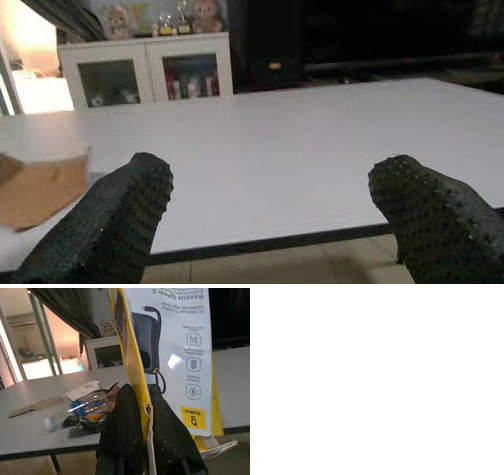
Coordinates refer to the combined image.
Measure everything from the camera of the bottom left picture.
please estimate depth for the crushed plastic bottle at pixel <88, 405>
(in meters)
0.381
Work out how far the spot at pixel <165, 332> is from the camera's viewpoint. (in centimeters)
12.6
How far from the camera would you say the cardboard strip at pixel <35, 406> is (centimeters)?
54.9
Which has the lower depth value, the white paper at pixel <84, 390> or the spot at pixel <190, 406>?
spot at pixel <190, 406>
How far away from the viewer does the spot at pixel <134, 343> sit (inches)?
3.9
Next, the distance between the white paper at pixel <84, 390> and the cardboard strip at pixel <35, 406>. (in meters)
0.174
